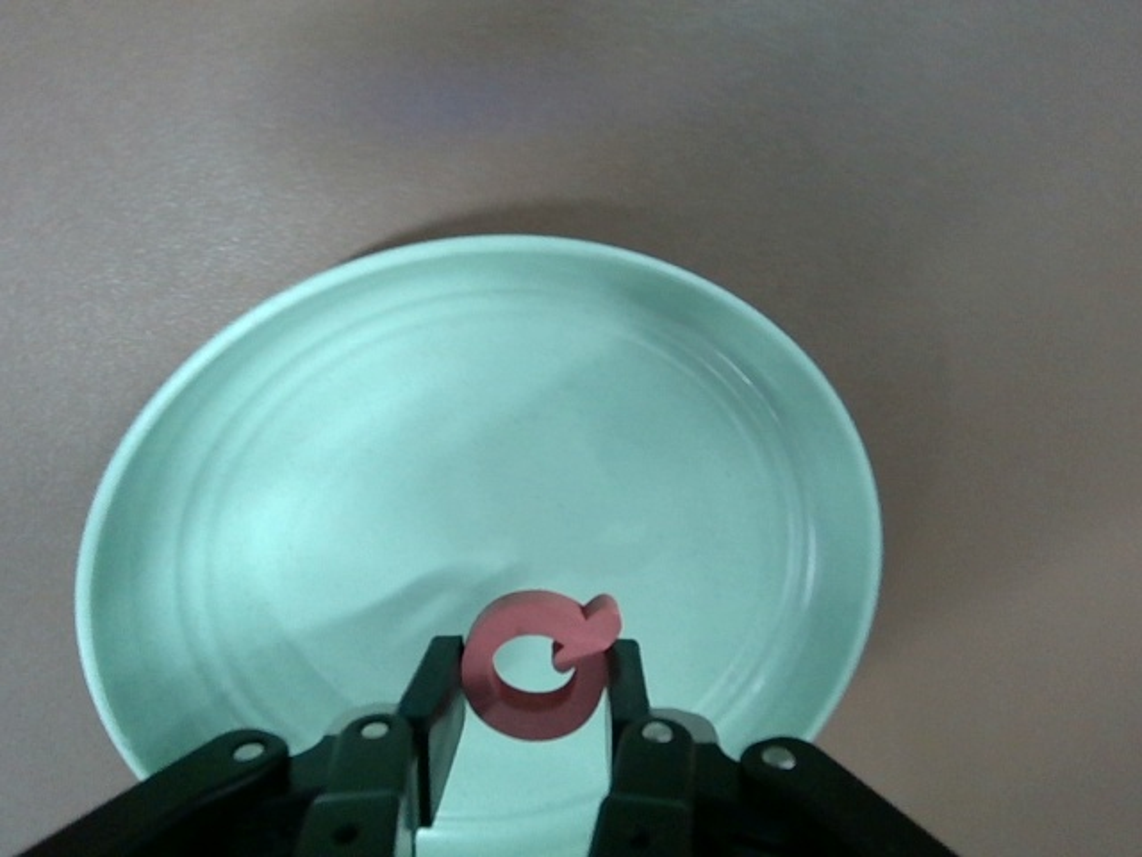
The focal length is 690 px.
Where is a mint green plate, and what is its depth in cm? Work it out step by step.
Position in the image: (454, 424)
Edges: (91, 513), (872, 485)
Size in pixels = √((872 - 91)² + (513 - 485)²) = 782 px
Actual size ≈ 18.3 cm
Distance from the camera = focal length · actual size / size in pixels = 690 · 18.3 / 782 = 16.1 cm
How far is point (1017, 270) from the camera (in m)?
0.193
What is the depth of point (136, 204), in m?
0.151
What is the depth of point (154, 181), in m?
0.150
